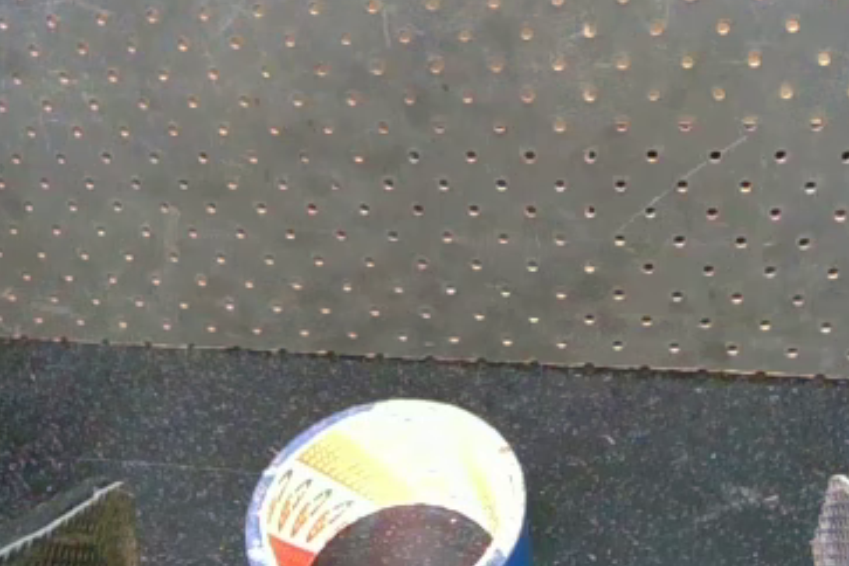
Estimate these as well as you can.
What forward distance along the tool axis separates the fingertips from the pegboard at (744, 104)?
23 cm

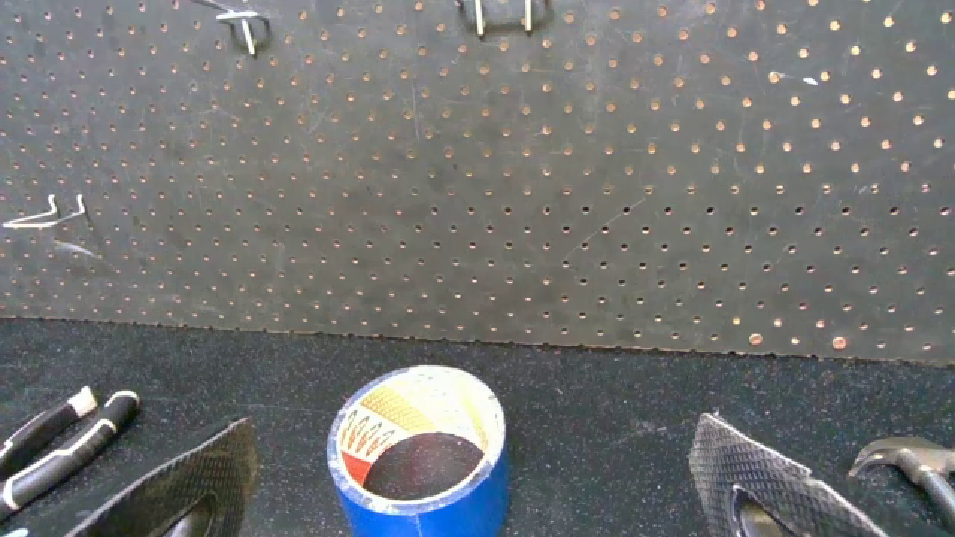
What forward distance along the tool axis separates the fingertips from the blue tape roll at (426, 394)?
13 cm

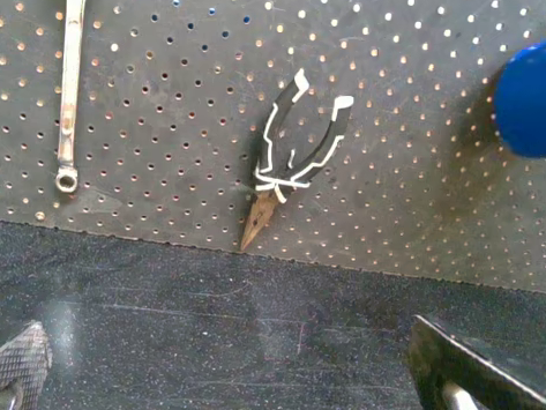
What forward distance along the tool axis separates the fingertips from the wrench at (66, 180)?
23 cm

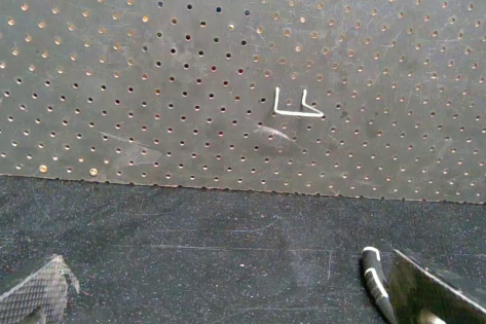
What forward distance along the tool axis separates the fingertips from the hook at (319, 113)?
25 cm

